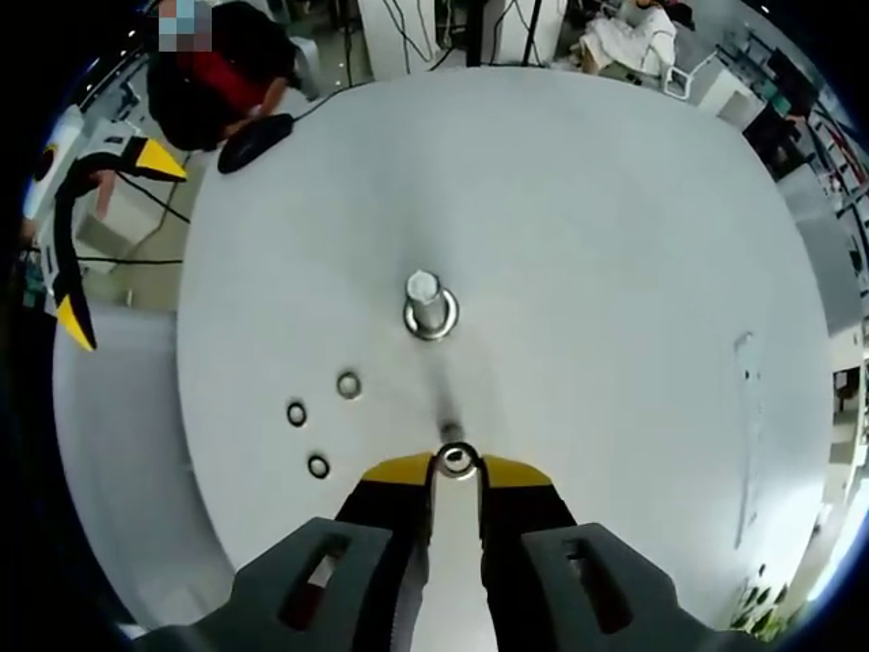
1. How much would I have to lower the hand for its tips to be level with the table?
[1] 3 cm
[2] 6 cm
[2]
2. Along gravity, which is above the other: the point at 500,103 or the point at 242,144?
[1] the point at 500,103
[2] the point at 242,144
[2]
